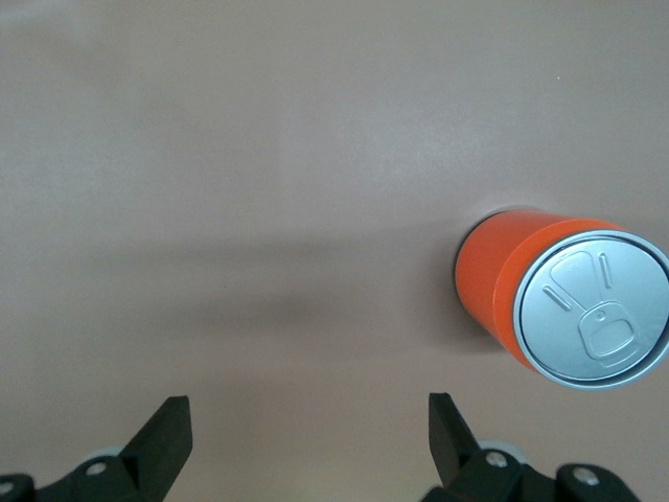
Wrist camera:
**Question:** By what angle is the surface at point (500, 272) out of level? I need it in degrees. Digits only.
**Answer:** 84

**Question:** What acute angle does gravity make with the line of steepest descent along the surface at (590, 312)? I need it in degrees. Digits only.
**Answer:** 89

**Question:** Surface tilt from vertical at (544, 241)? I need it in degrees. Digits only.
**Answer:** 13

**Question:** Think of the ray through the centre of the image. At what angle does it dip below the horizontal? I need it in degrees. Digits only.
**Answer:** 80

